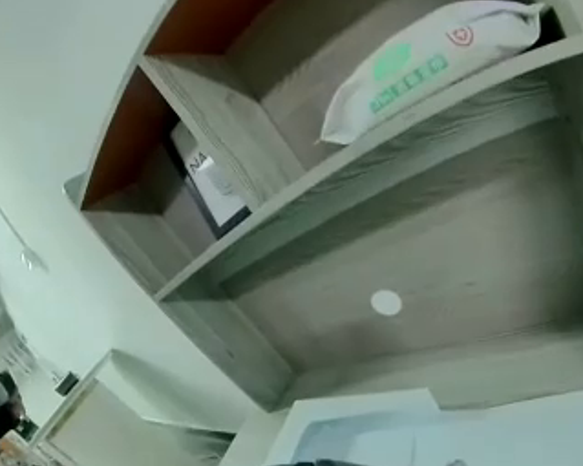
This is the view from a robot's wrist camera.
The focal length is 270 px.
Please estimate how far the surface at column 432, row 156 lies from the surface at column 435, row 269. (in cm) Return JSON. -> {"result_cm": 15.9}
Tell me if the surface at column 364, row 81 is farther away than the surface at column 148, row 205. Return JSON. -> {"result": false}
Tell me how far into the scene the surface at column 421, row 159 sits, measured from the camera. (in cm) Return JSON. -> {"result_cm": 31.3}
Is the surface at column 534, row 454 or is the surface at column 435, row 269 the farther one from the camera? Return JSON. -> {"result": "surface at column 435, row 269"}
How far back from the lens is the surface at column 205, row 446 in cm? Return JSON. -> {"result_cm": 126.0}
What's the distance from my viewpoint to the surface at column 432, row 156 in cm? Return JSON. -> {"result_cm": 30.7}
